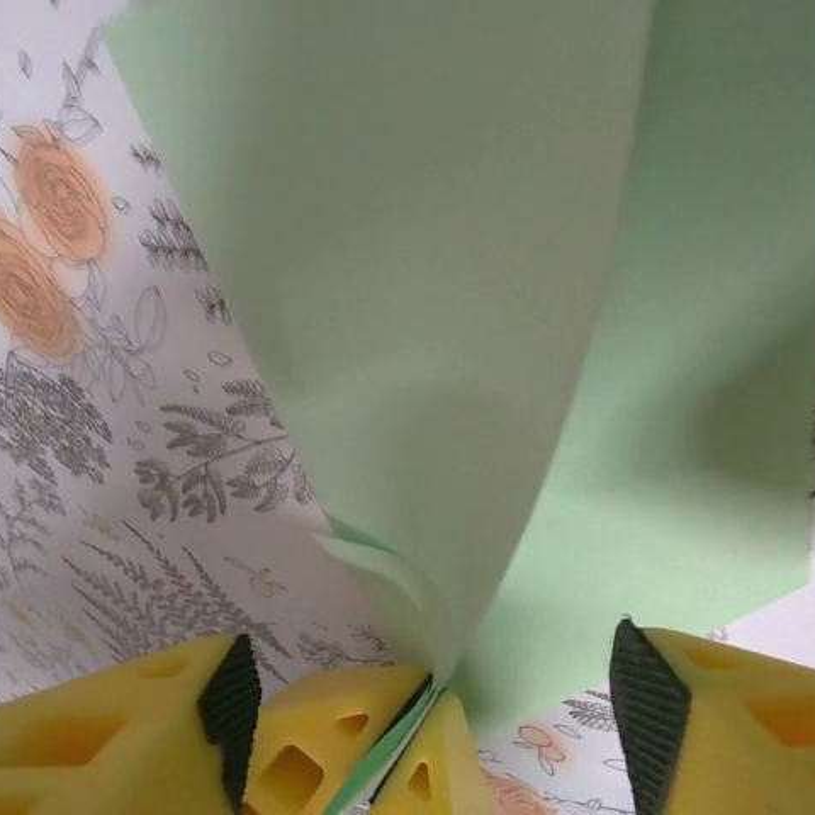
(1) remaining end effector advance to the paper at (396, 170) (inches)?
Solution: Around 1.4 in forward.
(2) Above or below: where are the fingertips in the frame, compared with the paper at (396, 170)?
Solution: In the frame, the fingertips are below the paper at (396, 170).
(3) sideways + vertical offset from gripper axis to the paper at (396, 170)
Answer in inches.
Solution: Shift 0.2 in left and 2.4 in up.
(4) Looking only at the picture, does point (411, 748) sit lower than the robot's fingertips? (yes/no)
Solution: Yes.
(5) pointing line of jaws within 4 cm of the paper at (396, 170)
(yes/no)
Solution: No
